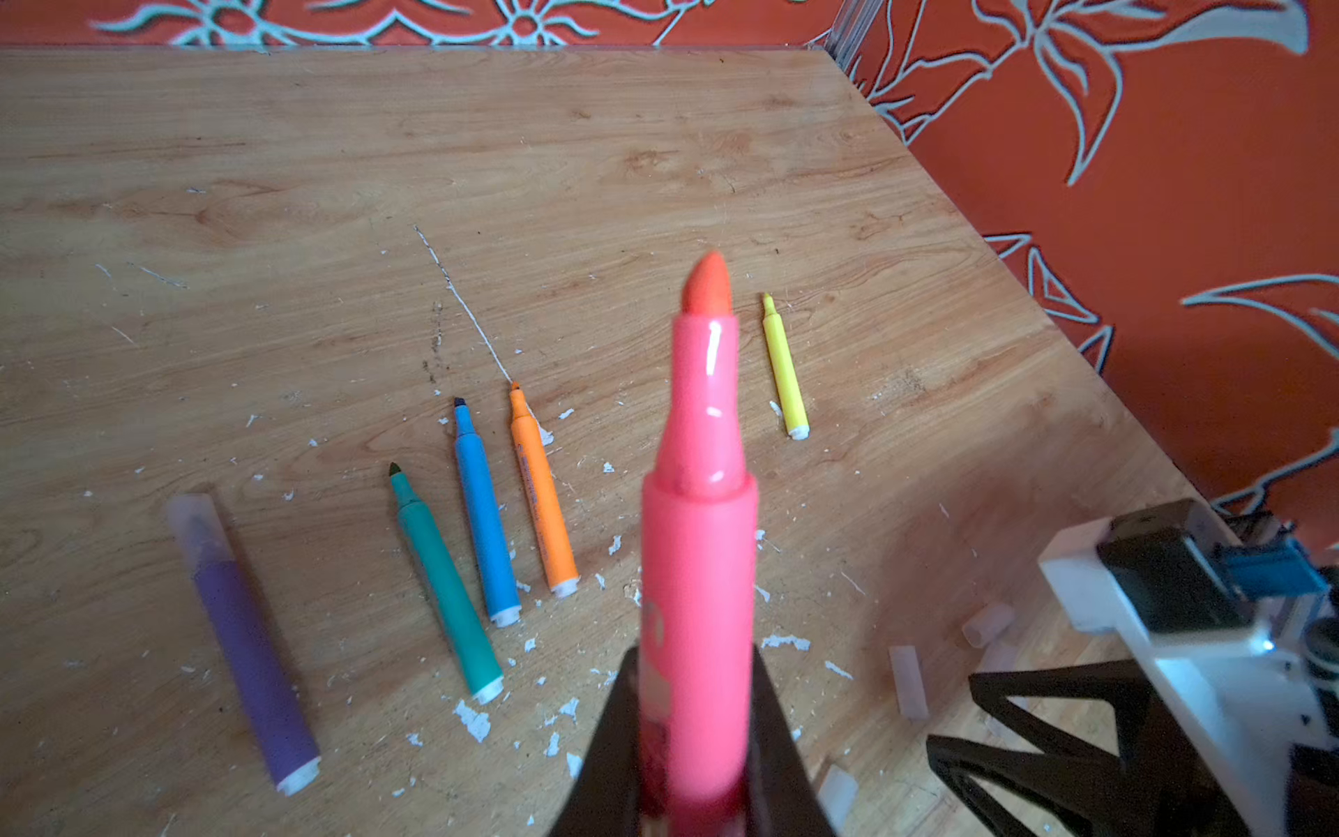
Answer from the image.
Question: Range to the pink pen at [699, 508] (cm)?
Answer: Somewhere near 5.7 centimetres.

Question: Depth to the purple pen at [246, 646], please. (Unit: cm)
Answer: 20.4 centimetres or so.

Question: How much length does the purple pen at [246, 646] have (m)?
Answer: 0.137 metres or so.

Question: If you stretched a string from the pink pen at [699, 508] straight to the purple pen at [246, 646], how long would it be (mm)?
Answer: I get 256 millimetres.

